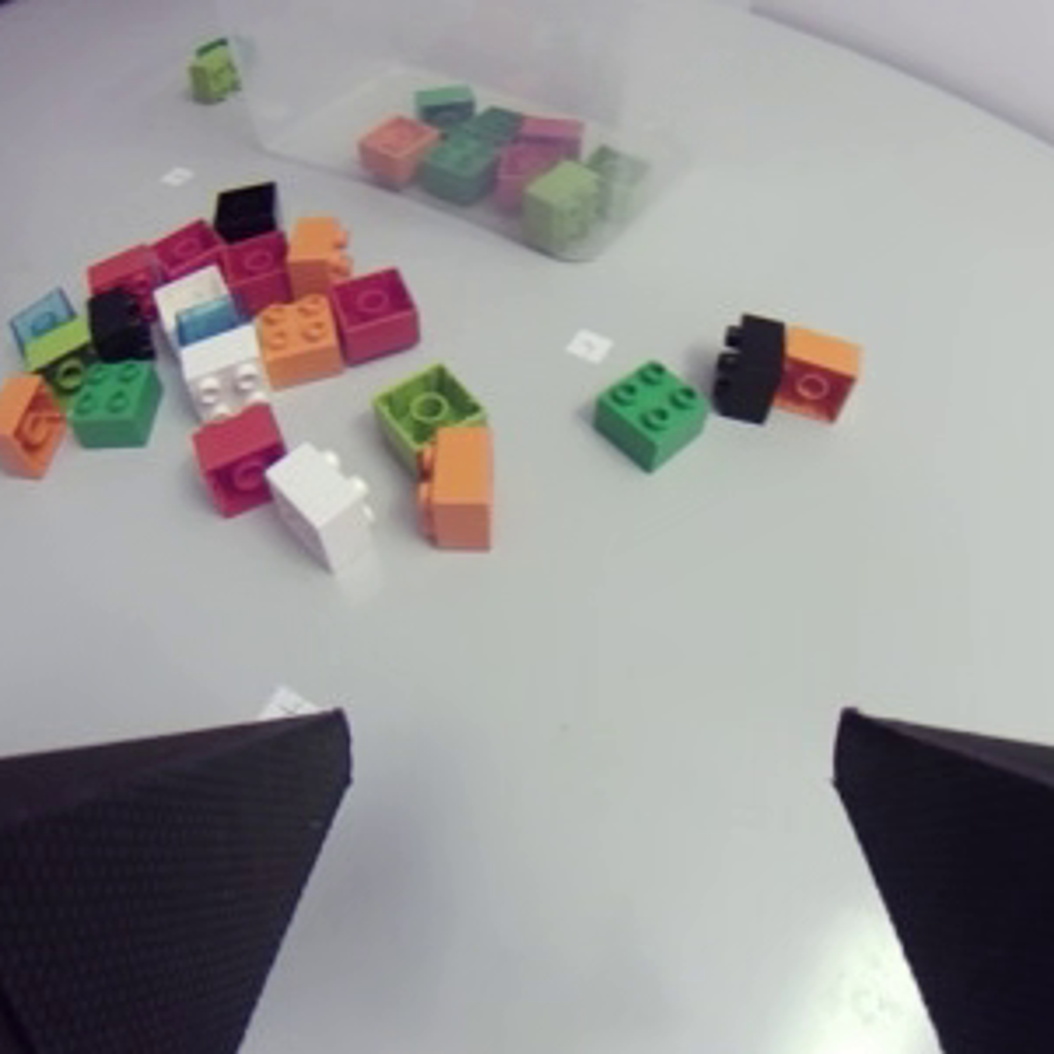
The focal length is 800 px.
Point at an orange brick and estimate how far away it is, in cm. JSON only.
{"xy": [460, 456], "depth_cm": 26.3}
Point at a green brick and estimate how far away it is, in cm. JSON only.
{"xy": [646, 407], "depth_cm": 29.8}
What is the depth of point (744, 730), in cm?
25.6
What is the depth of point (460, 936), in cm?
21.2
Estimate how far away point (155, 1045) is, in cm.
5.2
